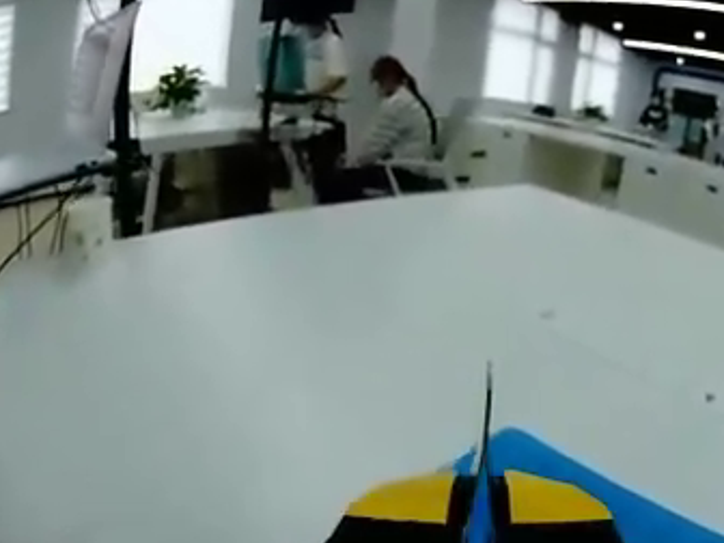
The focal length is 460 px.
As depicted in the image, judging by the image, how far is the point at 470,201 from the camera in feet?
2.998

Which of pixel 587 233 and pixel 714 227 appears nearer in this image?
pixel 587 233

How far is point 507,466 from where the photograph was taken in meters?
0.229

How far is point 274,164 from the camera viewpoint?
2.377m

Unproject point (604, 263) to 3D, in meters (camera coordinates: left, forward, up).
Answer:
(-0.360, 0.612, 0.009)

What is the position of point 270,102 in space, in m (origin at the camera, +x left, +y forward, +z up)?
(0.404, 1.772, 0.681)

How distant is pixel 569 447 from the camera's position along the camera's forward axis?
28.5 cm

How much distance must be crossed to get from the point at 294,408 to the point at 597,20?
6.255 m

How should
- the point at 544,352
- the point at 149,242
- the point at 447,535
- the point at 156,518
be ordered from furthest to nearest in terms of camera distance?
1. the point at 149,242
2. the point at 544,352
3. the point at 156,518
4. the point at 447,535

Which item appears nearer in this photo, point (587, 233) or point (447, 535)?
point (447, 535)

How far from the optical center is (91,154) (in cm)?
62.0

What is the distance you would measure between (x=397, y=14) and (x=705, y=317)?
456.5 centimetres

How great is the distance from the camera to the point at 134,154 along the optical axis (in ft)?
2.616

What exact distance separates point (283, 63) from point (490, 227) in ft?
4.479

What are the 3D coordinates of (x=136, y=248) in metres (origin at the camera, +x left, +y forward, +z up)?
(0.333, 0.608, 0.028)

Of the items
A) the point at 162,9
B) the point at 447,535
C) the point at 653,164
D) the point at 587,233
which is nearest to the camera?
the point at 447,535

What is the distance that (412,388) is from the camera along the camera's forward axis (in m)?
0.357

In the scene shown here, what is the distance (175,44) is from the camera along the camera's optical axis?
3.873 m

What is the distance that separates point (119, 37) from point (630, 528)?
34.08 inches

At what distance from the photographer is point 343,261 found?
59.3cm

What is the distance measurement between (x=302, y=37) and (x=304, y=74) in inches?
6.20

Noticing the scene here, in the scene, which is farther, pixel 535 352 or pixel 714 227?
pixel 714 227

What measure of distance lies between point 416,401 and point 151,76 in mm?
4621
